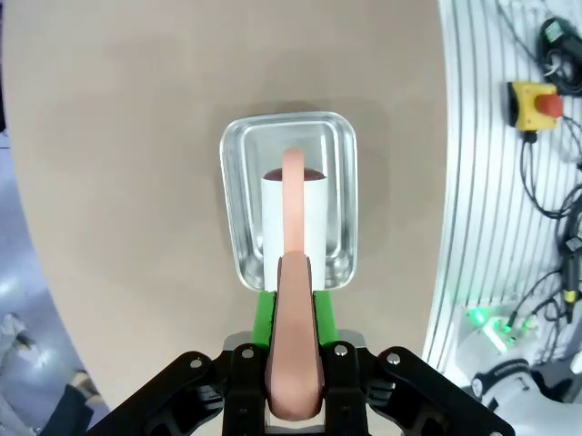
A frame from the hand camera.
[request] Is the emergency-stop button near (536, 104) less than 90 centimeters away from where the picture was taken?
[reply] Yes
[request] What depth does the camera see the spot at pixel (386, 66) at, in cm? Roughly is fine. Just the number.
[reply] 32
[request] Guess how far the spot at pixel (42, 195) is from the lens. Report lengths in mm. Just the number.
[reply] 380
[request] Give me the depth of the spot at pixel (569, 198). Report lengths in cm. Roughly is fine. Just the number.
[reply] 50
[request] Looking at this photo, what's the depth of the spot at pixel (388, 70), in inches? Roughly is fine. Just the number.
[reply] 13
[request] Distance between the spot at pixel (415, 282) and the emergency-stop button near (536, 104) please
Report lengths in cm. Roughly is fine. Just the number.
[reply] 35
